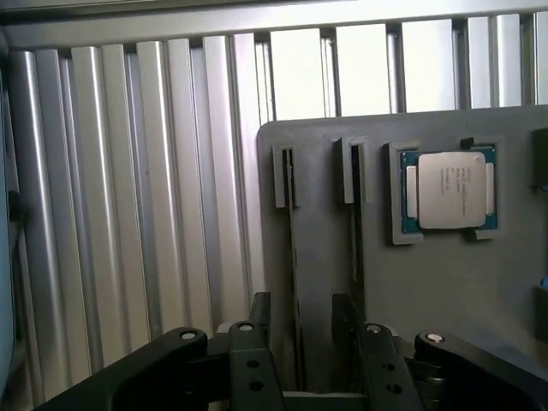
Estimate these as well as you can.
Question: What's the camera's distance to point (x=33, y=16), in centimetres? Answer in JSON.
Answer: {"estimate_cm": 20.5}

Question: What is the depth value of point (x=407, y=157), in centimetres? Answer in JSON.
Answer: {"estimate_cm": 18.6}

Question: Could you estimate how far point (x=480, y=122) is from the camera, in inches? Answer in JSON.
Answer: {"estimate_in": 7.8}

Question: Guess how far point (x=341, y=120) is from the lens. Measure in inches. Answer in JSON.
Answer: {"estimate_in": 7.8}

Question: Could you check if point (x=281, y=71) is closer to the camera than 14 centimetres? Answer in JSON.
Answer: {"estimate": false}

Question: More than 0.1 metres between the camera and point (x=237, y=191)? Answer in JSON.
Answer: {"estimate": true}

